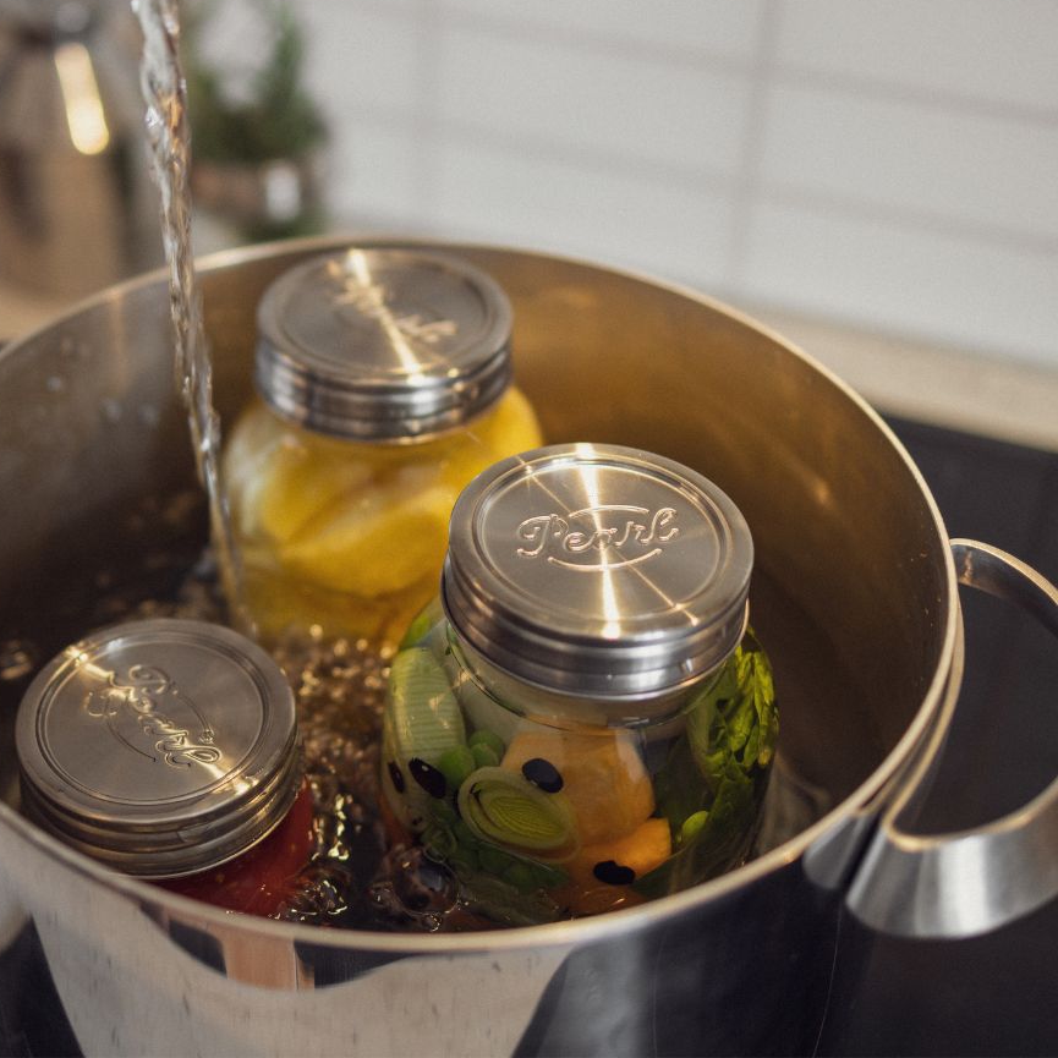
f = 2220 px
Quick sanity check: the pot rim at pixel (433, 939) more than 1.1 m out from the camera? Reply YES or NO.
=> NO.
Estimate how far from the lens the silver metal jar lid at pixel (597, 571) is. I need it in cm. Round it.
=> Its depth is about 58 cm.
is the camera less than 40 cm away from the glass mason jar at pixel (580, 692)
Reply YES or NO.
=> NO.
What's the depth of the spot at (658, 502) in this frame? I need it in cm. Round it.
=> Somewhere near 61 cm.
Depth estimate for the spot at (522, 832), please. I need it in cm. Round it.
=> Roughly 59 cm from the viewpoint.
